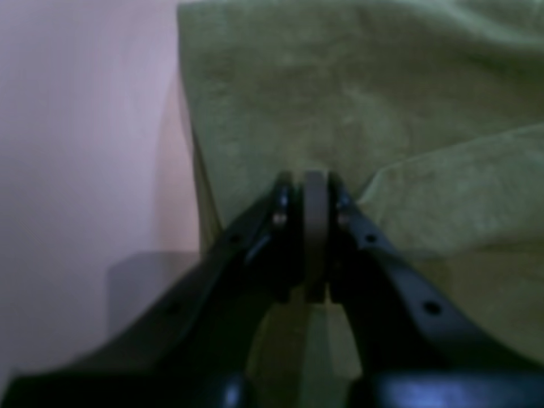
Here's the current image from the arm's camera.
the spot at (134, 314) vs the spot at (412, 307), which is further away
Answer: the spot at (134, 314)
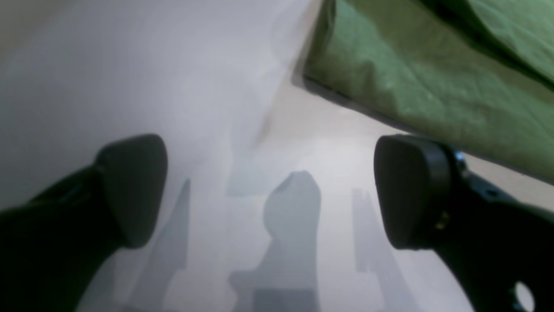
the spot at (237, 171) vs the spot at (433, 169), which is further away
Answer: the spot at (237, 171)
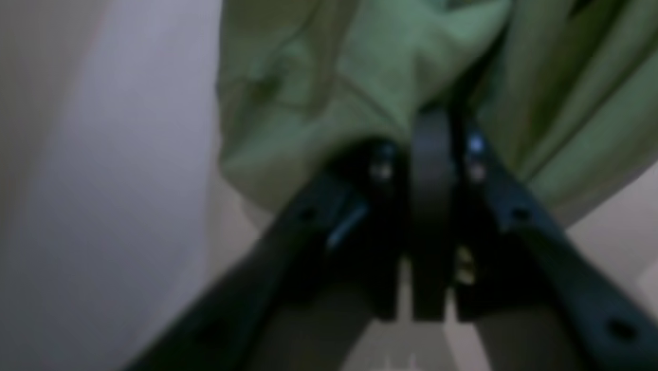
the spot at (273, 327) vs the spot at (136, 239), which is further away
Answer: the spot at (136, 239)
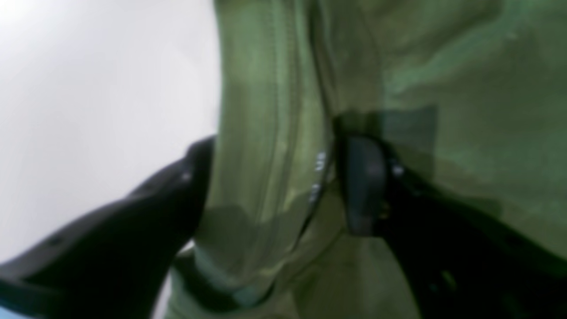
the spot at (43, 212) vs the spot at (154, 30), which is further away
Answer: the spot at (43, 212)
